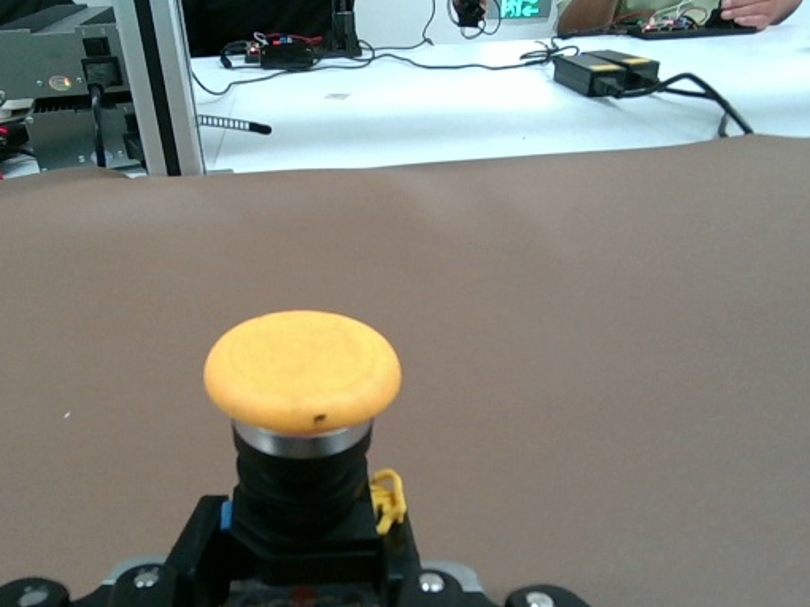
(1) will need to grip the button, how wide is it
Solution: 3.8 centimetres
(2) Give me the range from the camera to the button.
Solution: 11.1 centimetres
